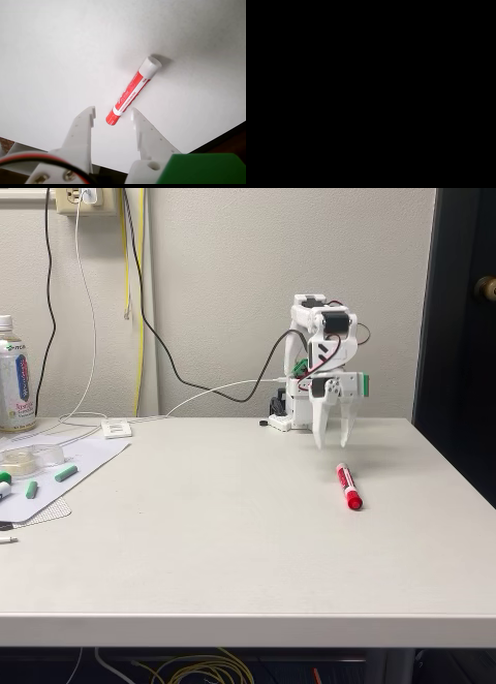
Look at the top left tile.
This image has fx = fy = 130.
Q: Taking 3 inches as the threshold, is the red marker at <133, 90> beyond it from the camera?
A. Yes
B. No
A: A
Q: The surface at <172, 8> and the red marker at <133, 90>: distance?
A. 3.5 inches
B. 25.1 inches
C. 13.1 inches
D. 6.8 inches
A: A
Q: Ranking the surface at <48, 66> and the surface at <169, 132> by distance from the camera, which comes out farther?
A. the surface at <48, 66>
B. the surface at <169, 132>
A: B
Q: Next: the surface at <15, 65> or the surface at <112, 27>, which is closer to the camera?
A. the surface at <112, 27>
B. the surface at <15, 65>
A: A
